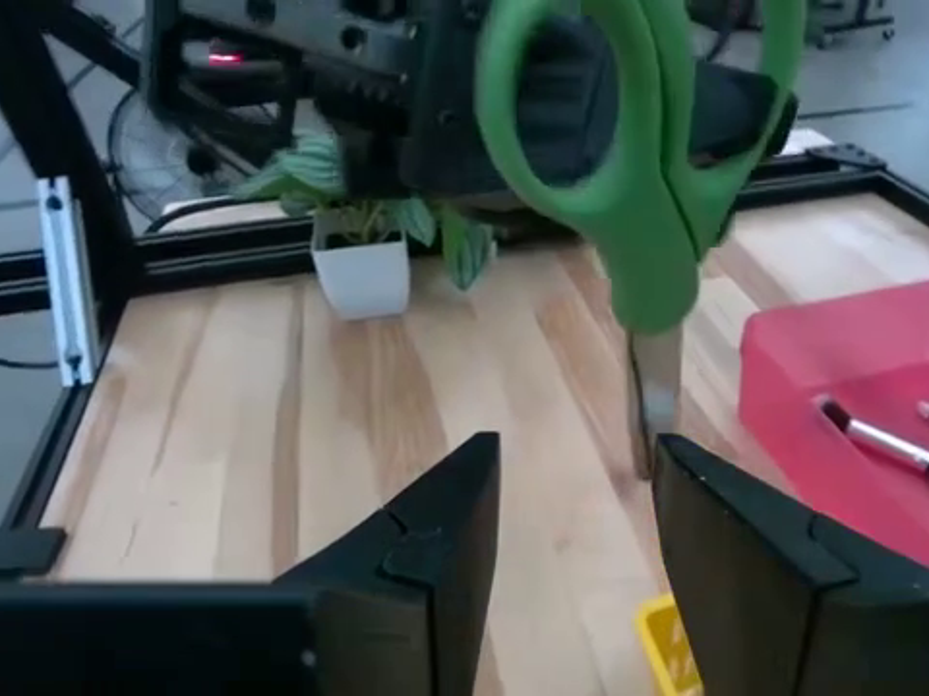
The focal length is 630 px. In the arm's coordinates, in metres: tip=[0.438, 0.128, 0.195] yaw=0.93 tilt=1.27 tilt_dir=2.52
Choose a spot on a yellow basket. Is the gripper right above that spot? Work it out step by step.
Yellow basket: at (659, 621)
Spot straight below the gripper: below the image
Offset right in the image ≈ 0.038 m
Offset up in the image ≈ 0.057 m
Image right, in the arm's axes = (cos(yaw), sin(yaw)) = (cos(0.93), sin(0.93)) = (0.598, 0.802)
Image up, in the arm's axes = (-sin(yaw), cos(yaw)) = (-0.802, 0.598)
Move = offset right × image right + offset up × image up = 0.038 × (0.598, 0.802) + 0.057 × (-0.802, 0.598) = (-0.023, 0.065) m
Target = tip + move = (0.438, 0.128) + (-0.023, 0.065) = (0.415, 0.193) m
Distance to move = √((-0.023)² + 0.065²) = 0.069 m
Lined up (within 0.02 m)? 0.069 ≥ 0.02, so no
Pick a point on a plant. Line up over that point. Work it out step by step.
Plant: at (300, 182)
Spot straight below the gripper: below the image
Offset right in the image ≈ -0.161 m
Offset up in the image ≈ 0.325 m
Image right, in the arm's axes = (cos(yaw), sin(yaw)) = (cos(0.93), sin(0.93)) = (0.598, 0.802)
Image up, in the arm's axes = (-sin(yaw), cos(yaw)) = (-0.802, 0.598)
Move = offset right × image right + offset up × image up = -0.161 × (0.598, 0.802) + 0.325 × (-0.802, 0.598) = (-0.357, 0.065) m
Target = tip + move = (0.438, 0.128) + (-0.357, 0.065) = (0.081, 0.193) m
Distance to move = √((-0.357)² + 0.065²) = 0.363 m
Lined up before moving (within 0.02 m)? 0.363 ≥ 0.02, so no
